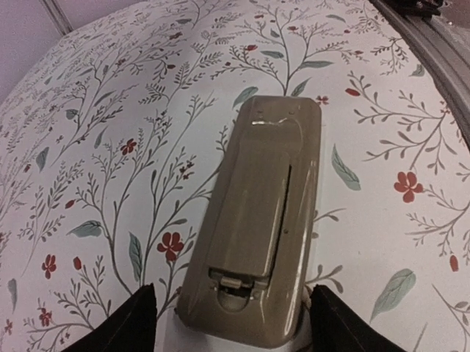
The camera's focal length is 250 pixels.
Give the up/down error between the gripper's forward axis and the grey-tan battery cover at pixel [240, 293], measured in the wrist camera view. Up by 0.010 m
